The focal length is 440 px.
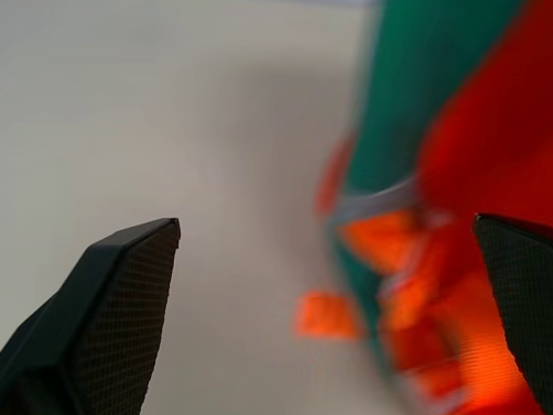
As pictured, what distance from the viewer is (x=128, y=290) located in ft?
0.240

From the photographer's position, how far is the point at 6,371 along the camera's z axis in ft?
0.188

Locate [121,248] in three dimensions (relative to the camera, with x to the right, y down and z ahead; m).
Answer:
(-0.026, 0.007, 0.075)

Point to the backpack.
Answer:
(497, 110)

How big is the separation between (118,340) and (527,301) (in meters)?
0.074

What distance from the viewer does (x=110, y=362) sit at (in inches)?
2.64

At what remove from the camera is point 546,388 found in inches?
2.93

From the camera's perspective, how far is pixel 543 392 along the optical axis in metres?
0.075

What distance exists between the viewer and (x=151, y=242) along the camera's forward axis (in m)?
0.085

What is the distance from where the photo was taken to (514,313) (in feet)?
0.280

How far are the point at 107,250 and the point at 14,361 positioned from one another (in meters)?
0.022

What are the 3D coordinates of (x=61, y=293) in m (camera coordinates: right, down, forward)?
(-0.033, 0.013, 0.068)

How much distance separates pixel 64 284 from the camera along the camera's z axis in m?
0.070
